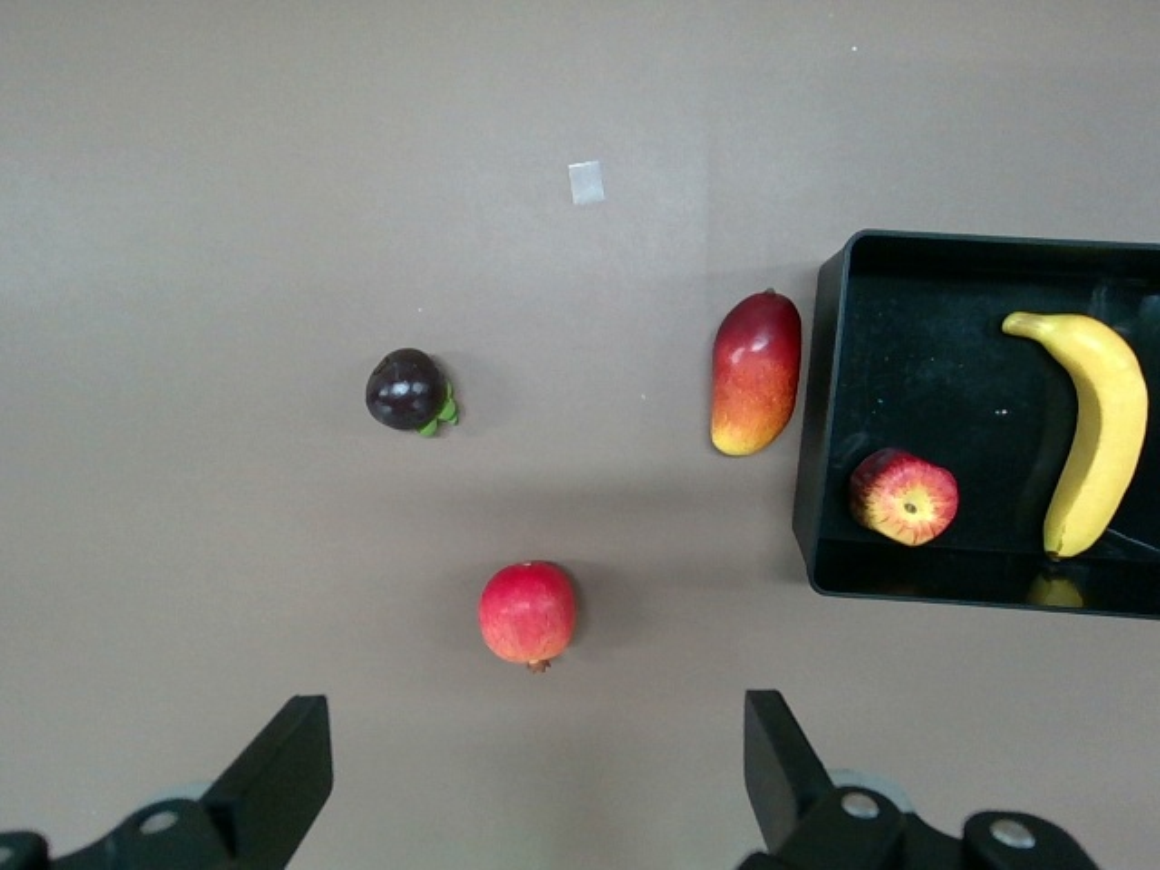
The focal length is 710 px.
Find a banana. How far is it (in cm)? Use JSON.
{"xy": [1097, 357], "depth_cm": 50.0}
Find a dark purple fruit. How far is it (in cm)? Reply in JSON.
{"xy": [408, 390], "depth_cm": 51.9}
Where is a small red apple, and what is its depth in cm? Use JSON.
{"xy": [903, 497], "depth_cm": 49.5}
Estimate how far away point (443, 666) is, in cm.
61.1
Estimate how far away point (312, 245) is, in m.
0.556
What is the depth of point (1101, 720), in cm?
57.8
